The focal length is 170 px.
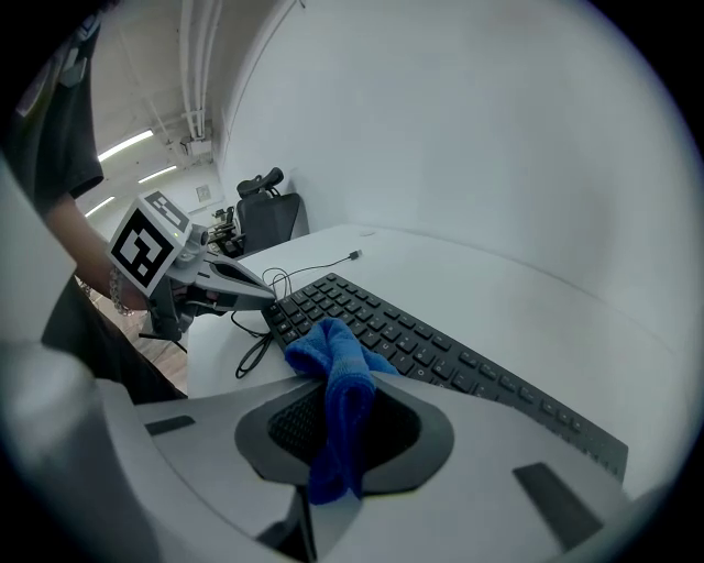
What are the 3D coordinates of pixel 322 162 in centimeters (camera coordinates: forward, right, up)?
(63.3, -12.2, 55.4)

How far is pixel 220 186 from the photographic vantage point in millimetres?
3194

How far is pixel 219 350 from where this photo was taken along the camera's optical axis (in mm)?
185

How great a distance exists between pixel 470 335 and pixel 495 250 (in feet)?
1.001

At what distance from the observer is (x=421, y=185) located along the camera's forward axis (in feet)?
1.327

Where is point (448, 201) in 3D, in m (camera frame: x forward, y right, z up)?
(0.372, 0.258, 0.223)

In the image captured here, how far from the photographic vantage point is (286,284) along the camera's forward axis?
0.317 metres

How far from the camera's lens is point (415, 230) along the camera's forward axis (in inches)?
19.19

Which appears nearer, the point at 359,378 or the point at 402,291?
the point at 359,378

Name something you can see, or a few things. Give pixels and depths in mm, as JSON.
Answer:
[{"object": "blue cloth", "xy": [331, 346], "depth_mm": 108}]

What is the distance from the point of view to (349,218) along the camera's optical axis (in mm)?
686

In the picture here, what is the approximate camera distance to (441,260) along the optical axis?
1.097ft

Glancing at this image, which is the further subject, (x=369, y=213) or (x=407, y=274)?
(x=369, y=213)

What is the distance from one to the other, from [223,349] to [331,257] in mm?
294

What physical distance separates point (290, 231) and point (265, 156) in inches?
28.29

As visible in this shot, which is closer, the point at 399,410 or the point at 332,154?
the point at 399,410

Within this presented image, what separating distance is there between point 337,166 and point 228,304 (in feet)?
2.195

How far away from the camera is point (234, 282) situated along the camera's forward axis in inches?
6.99
